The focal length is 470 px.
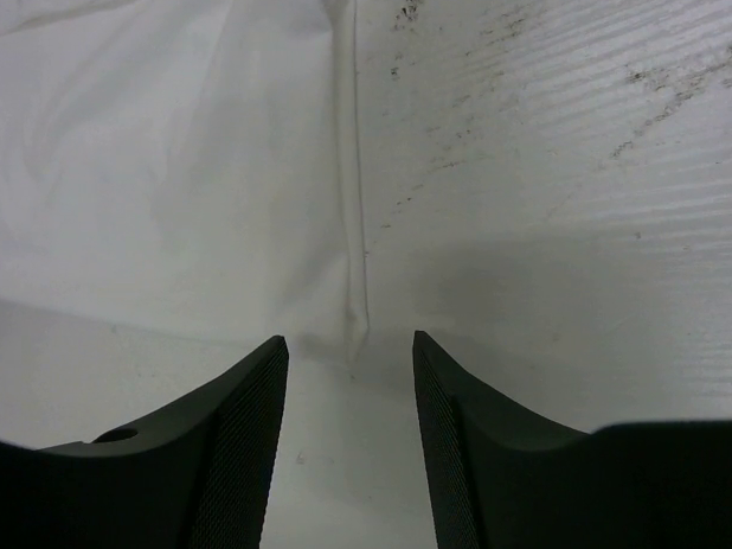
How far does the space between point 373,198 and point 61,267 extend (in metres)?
0.187

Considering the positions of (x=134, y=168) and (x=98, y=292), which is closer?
(x=134, y=168)

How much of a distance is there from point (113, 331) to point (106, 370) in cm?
2.5

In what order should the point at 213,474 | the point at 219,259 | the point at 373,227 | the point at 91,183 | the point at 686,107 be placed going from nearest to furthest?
the point at 213,474
the point at 686,107
the point at 373,227
the point at 219,259
the point at 91,183

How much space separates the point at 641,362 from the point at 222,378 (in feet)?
0.376

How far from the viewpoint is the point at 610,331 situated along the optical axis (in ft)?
0.440

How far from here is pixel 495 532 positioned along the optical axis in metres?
0.061

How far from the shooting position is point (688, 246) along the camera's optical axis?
122mm

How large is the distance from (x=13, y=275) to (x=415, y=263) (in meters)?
0.248

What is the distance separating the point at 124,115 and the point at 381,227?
13.1 centimetres

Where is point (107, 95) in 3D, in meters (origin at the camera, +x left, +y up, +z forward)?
(0.116, 0.080, 0.207)

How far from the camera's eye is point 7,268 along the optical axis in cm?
26.8

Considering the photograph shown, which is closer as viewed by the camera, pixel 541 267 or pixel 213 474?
pixel 213 474

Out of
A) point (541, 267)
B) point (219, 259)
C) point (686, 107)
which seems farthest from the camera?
point (219, 259)

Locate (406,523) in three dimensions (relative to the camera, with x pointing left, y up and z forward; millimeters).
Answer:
(-16, -96, 178)

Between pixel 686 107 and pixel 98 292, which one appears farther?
pixel 98 292

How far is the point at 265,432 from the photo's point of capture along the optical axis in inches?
4.57

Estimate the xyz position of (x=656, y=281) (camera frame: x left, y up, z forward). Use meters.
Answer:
(-0.080, -0.002, 0.127)

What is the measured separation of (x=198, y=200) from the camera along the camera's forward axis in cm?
19.5

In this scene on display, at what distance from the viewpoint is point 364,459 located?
0.595 feet

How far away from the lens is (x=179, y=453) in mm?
65

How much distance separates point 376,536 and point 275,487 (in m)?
0.050

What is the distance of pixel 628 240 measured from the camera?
128 mm
